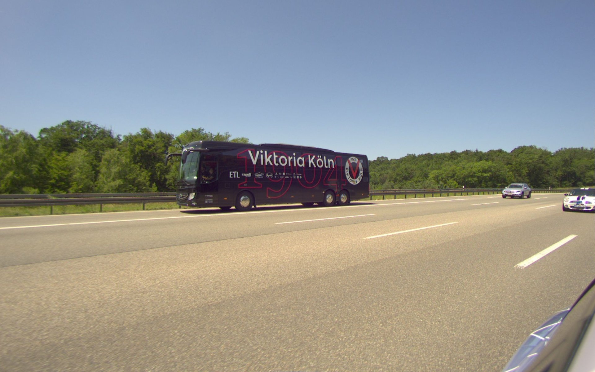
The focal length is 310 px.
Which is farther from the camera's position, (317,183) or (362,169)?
(362,169)

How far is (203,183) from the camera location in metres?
14.3

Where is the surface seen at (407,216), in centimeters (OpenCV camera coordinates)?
(506, 147, 1368)

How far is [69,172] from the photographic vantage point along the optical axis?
42800 millimetres

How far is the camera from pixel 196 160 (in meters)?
16.6

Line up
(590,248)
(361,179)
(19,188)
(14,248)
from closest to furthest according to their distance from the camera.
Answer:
1. (14,248)
2. (590,248)
3. (361,179)
4. (19,188)

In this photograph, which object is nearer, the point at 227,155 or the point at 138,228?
the point at 138,228

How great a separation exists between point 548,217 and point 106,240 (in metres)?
17.9

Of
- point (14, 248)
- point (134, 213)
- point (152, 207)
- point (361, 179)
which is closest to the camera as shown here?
point (14, 248)

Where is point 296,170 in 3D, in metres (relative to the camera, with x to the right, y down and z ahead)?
(0.14, -0.69, 17.57)

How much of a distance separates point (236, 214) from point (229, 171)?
2294 millimetres

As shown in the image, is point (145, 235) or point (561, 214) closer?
point (145, 235)

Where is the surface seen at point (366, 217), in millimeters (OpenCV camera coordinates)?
(3181, 1459, 13371)

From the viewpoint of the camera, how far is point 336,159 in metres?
20.0

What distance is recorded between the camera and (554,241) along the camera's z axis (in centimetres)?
827

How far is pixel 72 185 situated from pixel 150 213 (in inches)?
1391

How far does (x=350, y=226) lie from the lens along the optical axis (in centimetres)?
1031

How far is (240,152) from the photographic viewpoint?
1739 centimetres

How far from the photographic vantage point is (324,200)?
18.9 metres

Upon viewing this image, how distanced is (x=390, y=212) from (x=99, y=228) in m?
12.4

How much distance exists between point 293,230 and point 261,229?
3.28 feet

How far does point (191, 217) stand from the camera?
499 inches

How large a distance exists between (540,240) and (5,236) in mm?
14178
